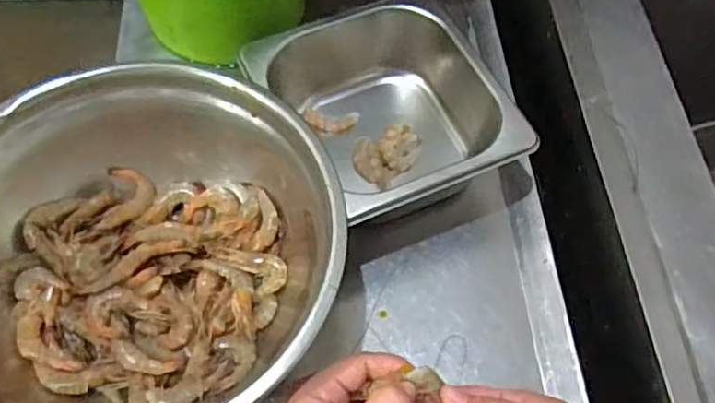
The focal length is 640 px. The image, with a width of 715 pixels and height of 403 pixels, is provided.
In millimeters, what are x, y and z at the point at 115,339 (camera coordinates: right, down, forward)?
(-150, 86, 399)

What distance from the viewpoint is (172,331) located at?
0.40 meters

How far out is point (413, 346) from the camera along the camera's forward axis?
0.43m

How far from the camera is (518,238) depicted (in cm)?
47.3

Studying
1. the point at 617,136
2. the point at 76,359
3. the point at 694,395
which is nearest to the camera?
the point at 694,395

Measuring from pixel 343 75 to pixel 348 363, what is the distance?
0.984 ft

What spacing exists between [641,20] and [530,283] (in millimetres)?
230

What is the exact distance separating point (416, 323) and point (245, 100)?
185mm

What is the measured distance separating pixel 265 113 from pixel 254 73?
0.09 meters

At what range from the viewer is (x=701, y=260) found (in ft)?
1.31

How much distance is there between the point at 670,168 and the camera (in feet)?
1.42

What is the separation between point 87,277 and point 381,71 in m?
0.27

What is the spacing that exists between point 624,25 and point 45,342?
469 millimetres

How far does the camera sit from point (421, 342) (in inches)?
16.91

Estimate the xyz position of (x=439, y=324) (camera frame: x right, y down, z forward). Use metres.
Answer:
(0.056, 0.084, 0.438)

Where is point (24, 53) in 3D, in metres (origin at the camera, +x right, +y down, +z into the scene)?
(-0.417, -0.184, 0.832)

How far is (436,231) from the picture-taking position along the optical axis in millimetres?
487

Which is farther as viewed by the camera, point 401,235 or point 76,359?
point 401,235

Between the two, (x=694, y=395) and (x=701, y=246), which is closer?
(x=694, y=395)

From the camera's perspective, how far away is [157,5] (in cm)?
51.8

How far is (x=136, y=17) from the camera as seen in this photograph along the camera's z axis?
582 millimetres

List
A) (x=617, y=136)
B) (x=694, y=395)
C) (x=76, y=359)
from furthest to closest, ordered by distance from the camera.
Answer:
(x=617, y=136)
(x=76, y=359)
(x=694, y=395)

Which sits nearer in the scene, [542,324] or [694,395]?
[694,395]
